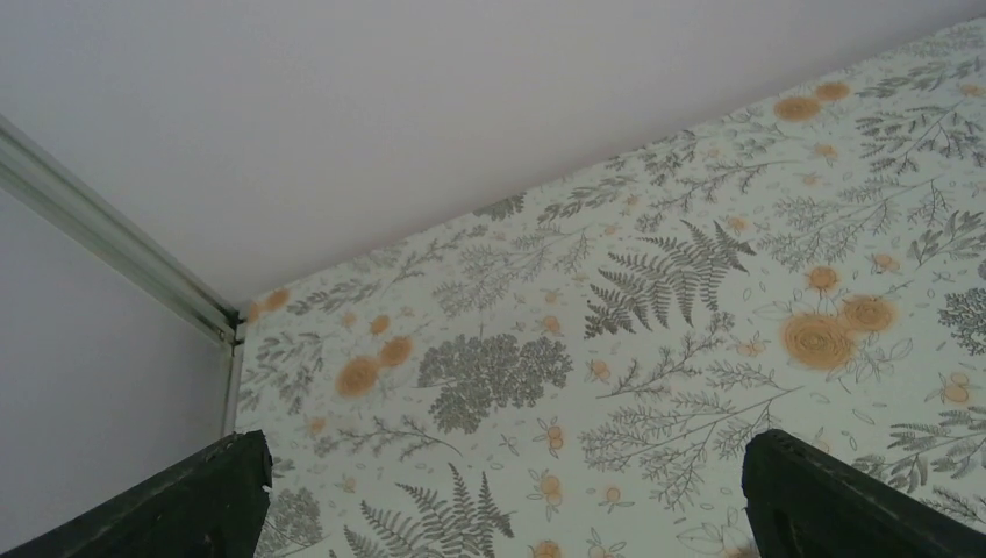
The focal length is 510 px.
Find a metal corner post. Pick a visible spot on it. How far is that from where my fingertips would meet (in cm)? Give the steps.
Where the fingertips would meet: at (504, 459), depth ≈ 9.5 cm
Metal corner post: at (116, 250), depth ≈ 46.0 cm
Ahead = object depth - fingertip depth = 46.0 - 9.5 = 36.5 cm
Right of the fingertips ≈ -35.1 cm
Down from the fingertips ≈ -6.0 cm
Total distance = sqrt(ahead^2 + right^2 + down^2) = sqrt(36.5^2 + (-35.1)^2 + (-6.0)^2) = 51.0 cm
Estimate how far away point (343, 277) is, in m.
0.533
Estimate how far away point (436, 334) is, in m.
0.451
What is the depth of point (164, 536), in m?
0.067
